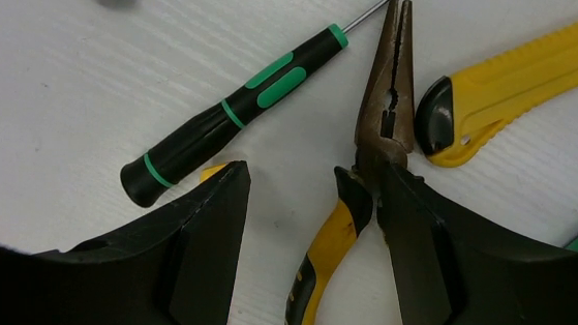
[INFO] the yellow-and-black pliers at [391, 90] lateral offset relative to the gripper: right 2.9cm
[INFO] sideways alignment to the yellow utility knife at [534, 75]: right 8.0cm
[INFO] the black-green screwdriver at [234, 111] lateral position vs fingertips: left 2.8cm
[INFO] the yellow utility knife at [534, 75] along-axis offset from fingertips: 2.6cm
